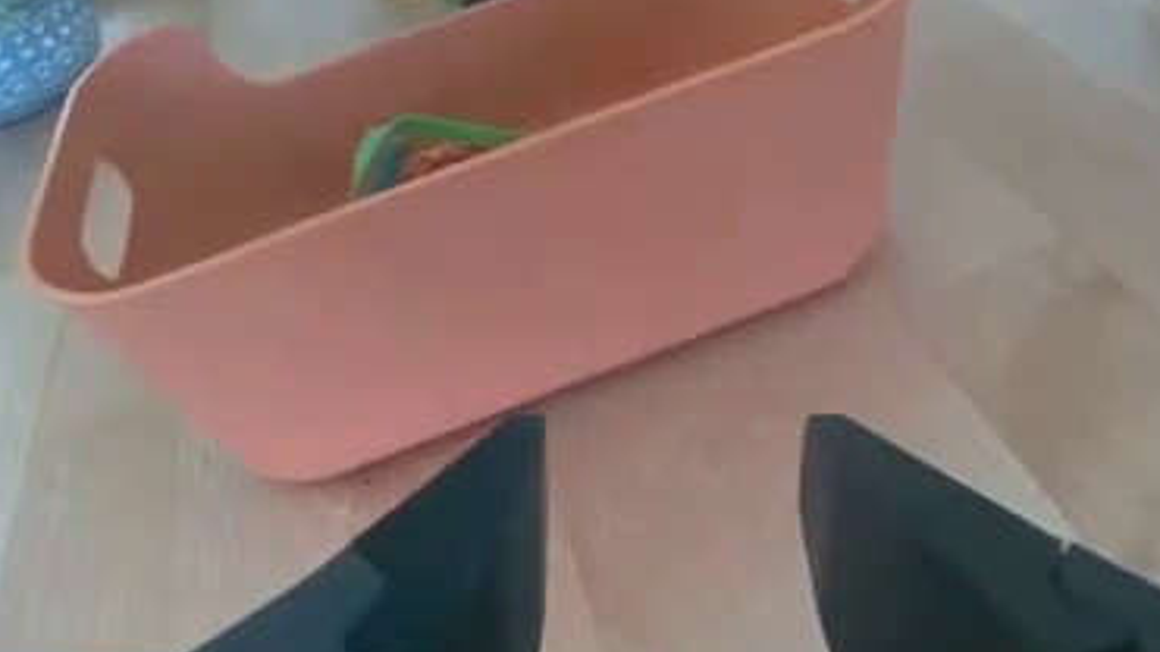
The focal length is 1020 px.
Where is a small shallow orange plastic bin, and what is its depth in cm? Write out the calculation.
Location: (340, 327)
Edges: (80, 313), (903, 10)
Size in pixels = √((903 − 80)² + (313 − 10)²) = 877 px
Real size ≈ 17.2 cm
Depth = focal length × real size / size in pixels = 1020 × 17.2 / 877 = 20.0 cm
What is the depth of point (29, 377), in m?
0.328
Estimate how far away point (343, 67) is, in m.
0.322
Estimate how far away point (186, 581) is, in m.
0.244
